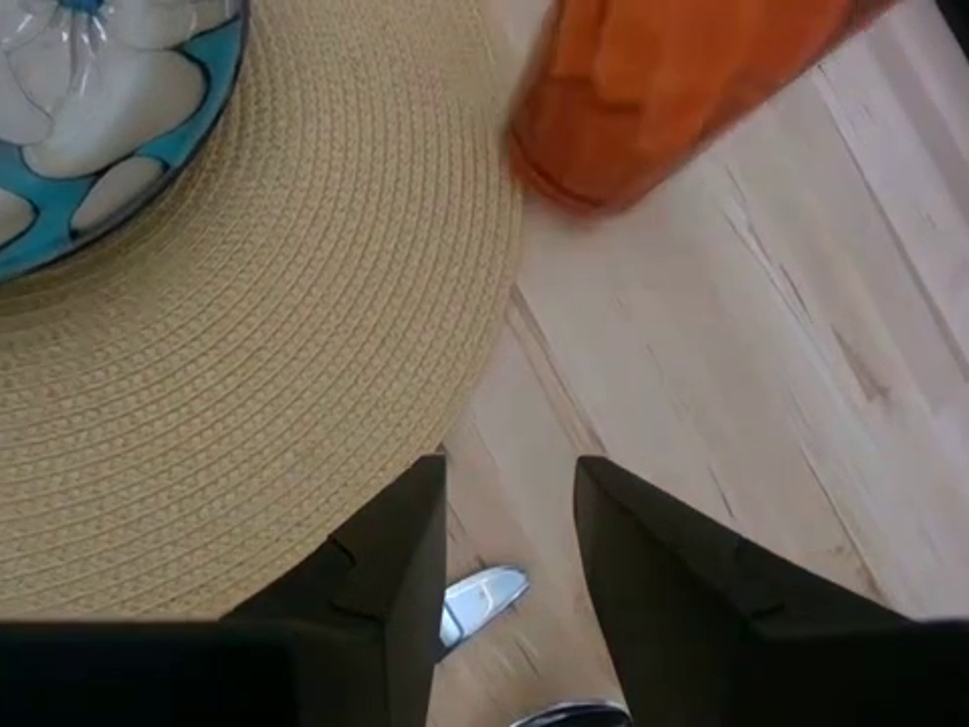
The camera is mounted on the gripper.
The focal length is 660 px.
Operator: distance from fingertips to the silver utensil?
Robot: About 12.9 cm straight-line.
